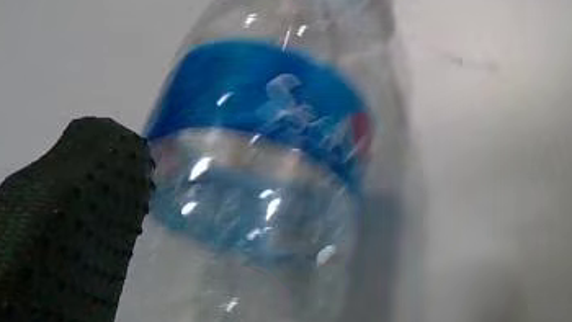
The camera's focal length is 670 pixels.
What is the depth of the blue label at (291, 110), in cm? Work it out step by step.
True span ~ 4.6 cm
Opposite edges: (169, 81), (370, 130)
Apparent span = sqrt((370 - 169)**2 + (130 - 81)**2) = 207 px
Depth = focal length * true span / apparent span = 670 * 4.6 / 207 = 14.9 cm
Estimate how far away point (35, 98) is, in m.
0.243
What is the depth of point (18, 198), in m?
0.072
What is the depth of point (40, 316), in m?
0.066
